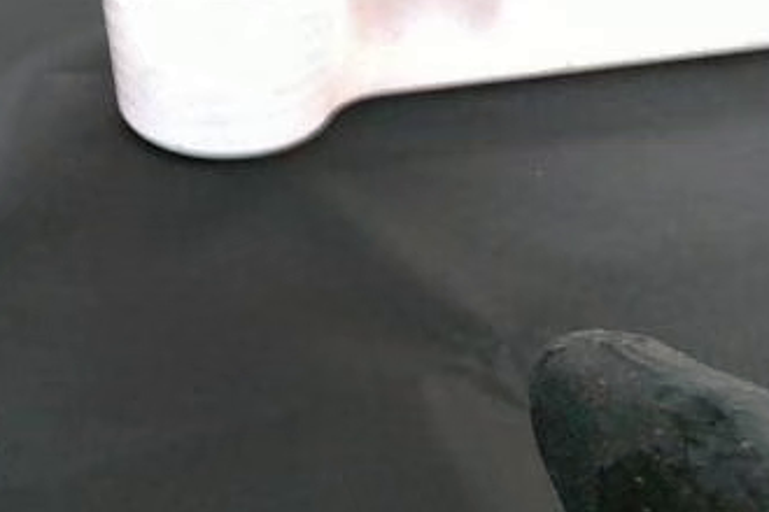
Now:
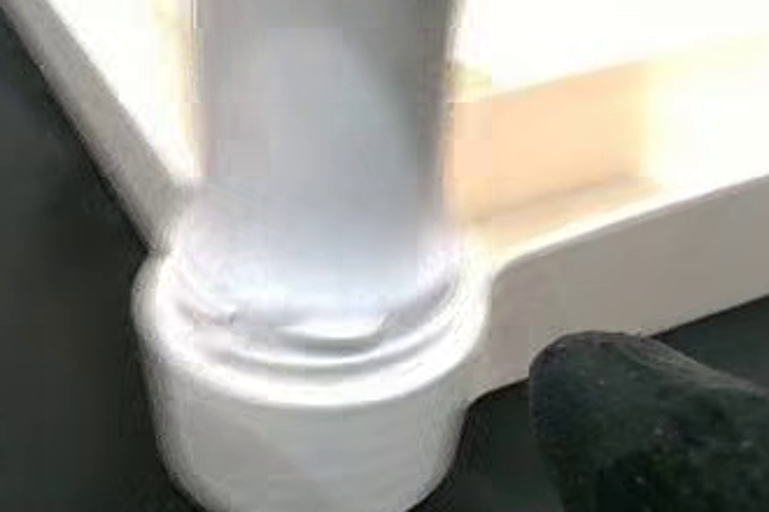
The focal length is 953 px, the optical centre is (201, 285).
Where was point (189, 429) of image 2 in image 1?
moved
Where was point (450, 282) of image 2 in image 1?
moved
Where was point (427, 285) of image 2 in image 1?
moved
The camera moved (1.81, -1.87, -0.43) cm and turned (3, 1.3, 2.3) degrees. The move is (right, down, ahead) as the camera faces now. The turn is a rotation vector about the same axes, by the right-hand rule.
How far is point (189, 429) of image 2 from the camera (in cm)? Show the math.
In image 1: it moved, so can't triangulate
Depth by eye ≈ 15.9 cm
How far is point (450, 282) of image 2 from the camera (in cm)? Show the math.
In image 1: it moved, so can't triangulate
Depth by eye ≈ 14.4 cm
